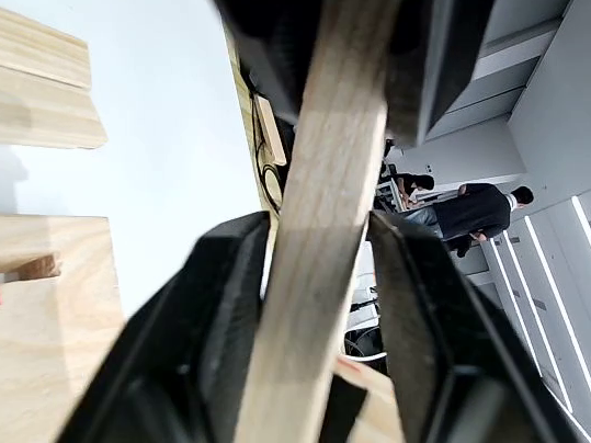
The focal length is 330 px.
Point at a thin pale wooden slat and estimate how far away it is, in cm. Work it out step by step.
Location: (16, 108)
Edges: (34, 145), (40, 78)
Span in pixels = sqrt((40 - 34)**2 + (145 - 78)**2) = 67 px
Real span ~ 3.8 cm
Distance from the camera = focal length * real span / span in pixels = 330 * 3.8 / 67 = 18.7 cm
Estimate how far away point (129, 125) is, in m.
0.27
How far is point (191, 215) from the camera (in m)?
0.30
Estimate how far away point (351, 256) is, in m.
0.09
